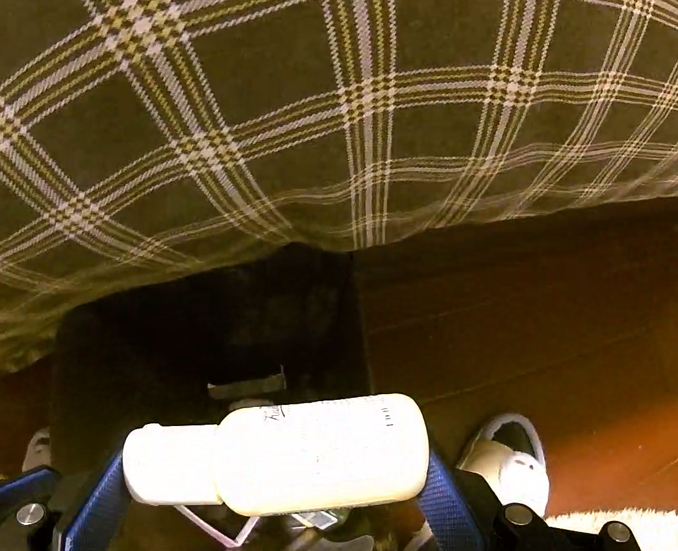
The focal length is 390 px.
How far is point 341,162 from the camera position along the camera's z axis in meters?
0.089

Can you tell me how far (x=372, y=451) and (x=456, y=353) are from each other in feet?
1.006

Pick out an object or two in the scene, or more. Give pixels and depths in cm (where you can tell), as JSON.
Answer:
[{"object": "bin", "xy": [208, 330]}, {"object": "white plastic bottle", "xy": [278, 457], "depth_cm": 8.4}]

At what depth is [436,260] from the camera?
414 mm

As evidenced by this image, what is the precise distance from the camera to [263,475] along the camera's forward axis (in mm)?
82

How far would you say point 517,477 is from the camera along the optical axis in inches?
10.64

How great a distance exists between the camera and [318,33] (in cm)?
5.7

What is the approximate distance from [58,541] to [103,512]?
1.9 cm

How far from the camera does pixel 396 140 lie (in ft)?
0.281

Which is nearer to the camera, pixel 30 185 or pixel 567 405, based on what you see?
pixel 30 185

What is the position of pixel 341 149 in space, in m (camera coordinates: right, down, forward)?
(0.001, -0.028, 0.084)

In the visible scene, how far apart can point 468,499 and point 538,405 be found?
1.085 feet

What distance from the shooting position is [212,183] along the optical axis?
82mm

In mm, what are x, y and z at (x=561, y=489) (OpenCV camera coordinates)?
(235, 198, 307)

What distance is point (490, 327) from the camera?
382mm

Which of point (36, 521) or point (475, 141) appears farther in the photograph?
point (475, 141)
